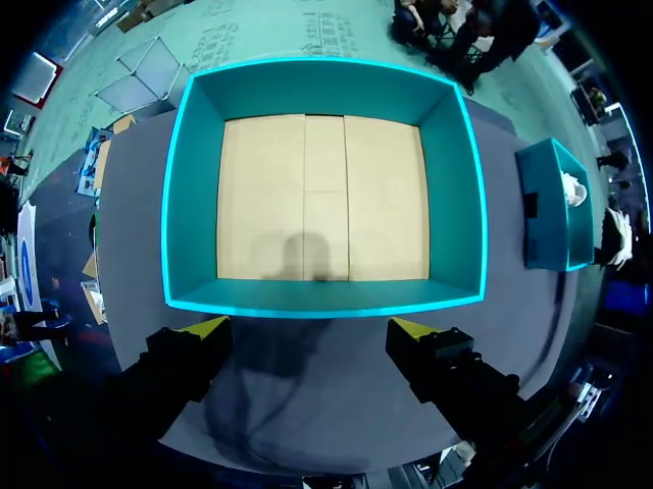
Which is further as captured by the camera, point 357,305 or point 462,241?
point 462,241

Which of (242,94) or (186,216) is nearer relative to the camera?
(186,216)

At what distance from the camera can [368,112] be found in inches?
12.10

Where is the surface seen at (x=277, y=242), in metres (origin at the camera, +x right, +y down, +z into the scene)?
(-0.064, -0.002, 0.324)

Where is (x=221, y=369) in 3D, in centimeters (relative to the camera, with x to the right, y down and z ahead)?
(-18.6, 24.0, 33.3)

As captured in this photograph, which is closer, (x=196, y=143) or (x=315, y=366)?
(x=196, y=143)

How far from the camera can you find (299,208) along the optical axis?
1.065 feet

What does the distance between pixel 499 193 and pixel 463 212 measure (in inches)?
9.74

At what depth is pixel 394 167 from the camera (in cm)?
32.8

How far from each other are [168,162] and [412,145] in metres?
0.37

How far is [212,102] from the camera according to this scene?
0.824 feet

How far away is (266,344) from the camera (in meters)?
0.34

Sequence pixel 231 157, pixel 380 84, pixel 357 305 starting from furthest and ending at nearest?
pixel 231 157
pixel 380 84
pixel 357 305

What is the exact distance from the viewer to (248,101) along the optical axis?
10.61 inches

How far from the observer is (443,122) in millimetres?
250

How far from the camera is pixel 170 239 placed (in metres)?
0.20

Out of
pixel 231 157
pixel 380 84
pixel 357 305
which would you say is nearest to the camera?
pixel 357 305

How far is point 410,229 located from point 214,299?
0.30m

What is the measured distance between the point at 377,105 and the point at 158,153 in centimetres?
42.3

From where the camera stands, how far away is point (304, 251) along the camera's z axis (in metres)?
0.33

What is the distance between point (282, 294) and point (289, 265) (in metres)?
0.08

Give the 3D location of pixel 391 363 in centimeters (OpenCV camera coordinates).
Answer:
(13.4, 22.3, 34.3)

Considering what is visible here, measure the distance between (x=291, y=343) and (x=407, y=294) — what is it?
0.21 metres
